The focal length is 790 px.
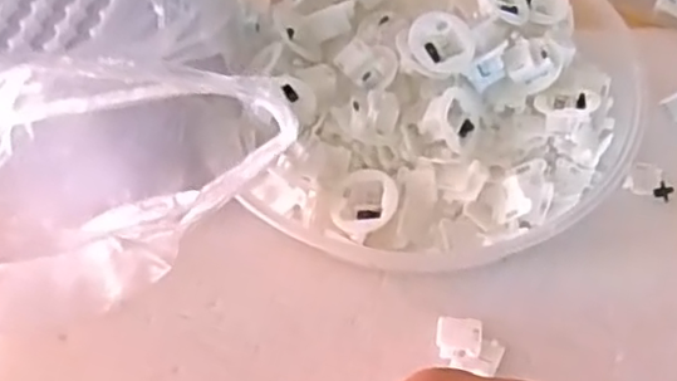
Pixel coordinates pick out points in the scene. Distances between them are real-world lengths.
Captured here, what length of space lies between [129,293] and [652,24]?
33.9 cm

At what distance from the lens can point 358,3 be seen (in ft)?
1.42

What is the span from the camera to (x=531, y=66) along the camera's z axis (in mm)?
396

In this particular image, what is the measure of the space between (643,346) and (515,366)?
0.199ft

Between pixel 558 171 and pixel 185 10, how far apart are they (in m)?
0.20

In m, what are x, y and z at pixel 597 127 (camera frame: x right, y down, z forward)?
(0.136, -0.033, 0.401)

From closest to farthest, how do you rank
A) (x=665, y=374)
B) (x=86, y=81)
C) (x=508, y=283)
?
(x=86, y=81)
(x=665, y=374)
(x=508, y=283)

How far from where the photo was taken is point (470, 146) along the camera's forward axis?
38.6cm

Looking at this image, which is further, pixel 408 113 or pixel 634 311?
pixel 408 113

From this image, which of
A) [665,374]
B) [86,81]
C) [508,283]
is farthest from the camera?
[508,283]

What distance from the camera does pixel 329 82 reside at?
404 millimetres

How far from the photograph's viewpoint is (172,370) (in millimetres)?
355

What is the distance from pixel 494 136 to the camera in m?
0.40

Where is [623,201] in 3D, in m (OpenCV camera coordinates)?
(0.147, 0.006, 0.391)

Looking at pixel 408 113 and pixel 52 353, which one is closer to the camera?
pixel 52 353

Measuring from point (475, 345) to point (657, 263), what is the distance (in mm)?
102

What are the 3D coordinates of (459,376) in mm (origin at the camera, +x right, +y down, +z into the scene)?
(44, 68, 281)

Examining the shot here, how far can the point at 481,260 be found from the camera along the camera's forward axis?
36.6 cm

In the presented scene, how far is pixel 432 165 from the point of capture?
386 mm

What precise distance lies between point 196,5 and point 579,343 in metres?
0.22

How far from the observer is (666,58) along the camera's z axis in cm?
45.0

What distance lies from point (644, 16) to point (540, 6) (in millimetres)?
87

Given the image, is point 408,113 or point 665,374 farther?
point 408,113
